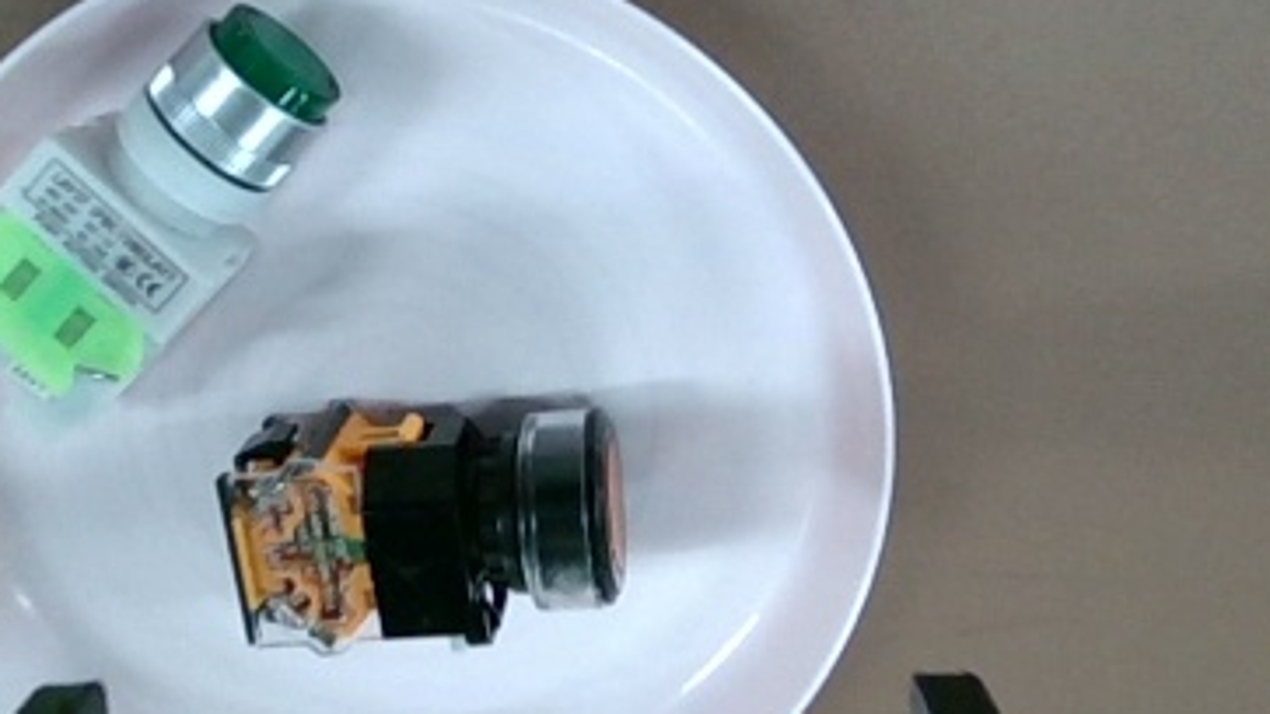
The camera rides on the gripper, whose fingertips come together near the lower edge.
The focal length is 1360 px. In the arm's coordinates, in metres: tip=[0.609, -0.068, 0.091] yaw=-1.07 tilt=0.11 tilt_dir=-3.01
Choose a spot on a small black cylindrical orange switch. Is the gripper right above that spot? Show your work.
Small black cylindrical orange switch: pixel (411, 537)
Where the gripper would land: (546, 473)
Error right in the picture ≈ -0.023 m
Error up in the picture ≈ -0.010 m
Picture right, in the arm's axes = (cos(yaw), sin(yaw)) = (cos(-1.07), sin(-1.07)) = (0.480, -0.877)
Picture up, in the arm's axes = (-sin(yaw), cos(yaw)) = (0.877, 0.480)
Move = error right · picture right + error up · picture up = -0.023 · (0.480, -0.877) + (-0.010) · (0.877, 0.480) = (-0.020, 0.015) m
New position = tip + move = (0.609, -0.068) + (-0.020, 0.015) = (0.589, -0.053) m
Distance to move = √((-0.020)² + 0.015²) = 0.025 m
Lined up (within 0.02 m)? 0.025 ≥ 0.02, so no
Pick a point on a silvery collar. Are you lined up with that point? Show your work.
Silvery collar: pixel (232, 110)
Where the gripper would land: (546, 473)
Error right in the picture ≈ -0.049 m
Error up in the picture ≈ 0.063 m
Picture right, in the arm's axes = (cos(yaw), sin(yaw)) = (cos(-1.07), sin(-1.07)) = (0.480, -0.877)
Picture up, in the arm's axes = (-sin(yaw), cos(yaw)) = (0.877, 0.480)
Move = error right · picture right + error up · picture up = -0.049 · (0.480, -0.877) + 0.063 · (0.877, 0.480) = (0.032, 0.073) m
New position = tip + move = (0.609, -0.068) + (0.032, 0.073) = (0.641, 0.005) m
Distance to move = √(0.032² + 0.073²) = 0.080 m
Lined up (within 0.02 m)? 0.080 ≥ 0.02, so no
